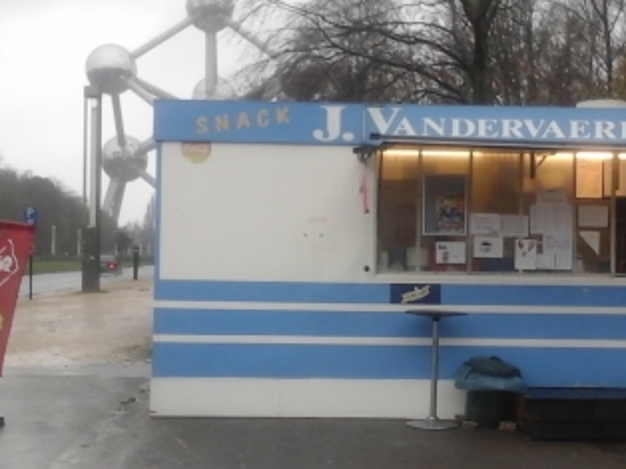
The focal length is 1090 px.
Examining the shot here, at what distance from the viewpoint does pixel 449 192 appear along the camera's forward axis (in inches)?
472

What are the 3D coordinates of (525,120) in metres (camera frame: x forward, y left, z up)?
(11.45, -2.22, 1.19)

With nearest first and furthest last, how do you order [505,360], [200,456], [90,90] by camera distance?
[200,456] < [505,360] < [90,90]

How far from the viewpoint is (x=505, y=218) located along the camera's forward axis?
39.3 feet

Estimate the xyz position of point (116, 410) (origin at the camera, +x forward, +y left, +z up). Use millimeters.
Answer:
(12485, 2235, -2001)

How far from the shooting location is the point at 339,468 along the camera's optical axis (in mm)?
9312

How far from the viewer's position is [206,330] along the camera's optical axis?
461 inches

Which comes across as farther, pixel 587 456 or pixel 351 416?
pixel 351 416

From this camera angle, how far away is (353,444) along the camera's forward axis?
408 inches

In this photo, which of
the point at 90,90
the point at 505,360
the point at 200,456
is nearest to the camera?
the point at 200,456

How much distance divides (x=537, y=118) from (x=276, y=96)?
9.80m

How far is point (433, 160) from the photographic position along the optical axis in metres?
12.0

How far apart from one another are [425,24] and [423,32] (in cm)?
19

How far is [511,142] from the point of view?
1119 cm

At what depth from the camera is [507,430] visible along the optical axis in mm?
11155

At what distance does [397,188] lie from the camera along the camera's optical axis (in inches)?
473

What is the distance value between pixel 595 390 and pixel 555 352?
58 cm

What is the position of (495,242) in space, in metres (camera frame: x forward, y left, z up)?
(11.95, -2.00, -0.09)

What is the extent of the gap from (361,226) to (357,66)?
937cm

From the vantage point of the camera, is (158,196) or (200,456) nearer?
(200,456)

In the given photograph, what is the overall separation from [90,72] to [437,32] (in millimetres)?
35773

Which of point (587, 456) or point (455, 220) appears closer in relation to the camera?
point (587, 456)

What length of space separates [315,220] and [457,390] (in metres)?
2.38
